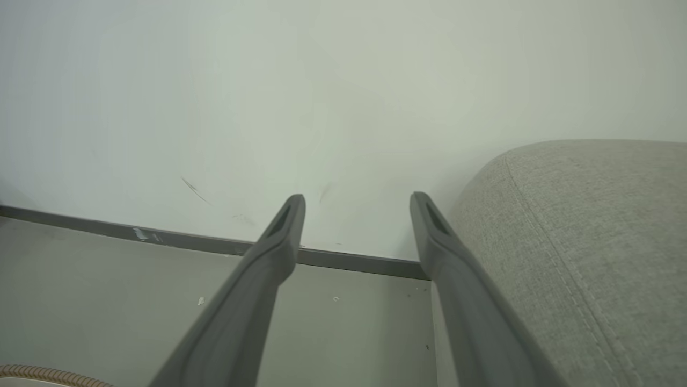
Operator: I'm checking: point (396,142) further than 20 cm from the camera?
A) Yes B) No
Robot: A) Yes
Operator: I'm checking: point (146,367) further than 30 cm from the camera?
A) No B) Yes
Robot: B) Yes
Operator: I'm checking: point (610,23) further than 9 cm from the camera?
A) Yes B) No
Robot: A) Yes
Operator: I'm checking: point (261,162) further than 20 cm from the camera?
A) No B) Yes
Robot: B) Yes
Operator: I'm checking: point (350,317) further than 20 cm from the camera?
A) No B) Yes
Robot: B) Yes
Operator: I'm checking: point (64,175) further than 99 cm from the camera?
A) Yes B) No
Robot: B) No
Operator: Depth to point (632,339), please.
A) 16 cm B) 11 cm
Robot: B) 11 cm
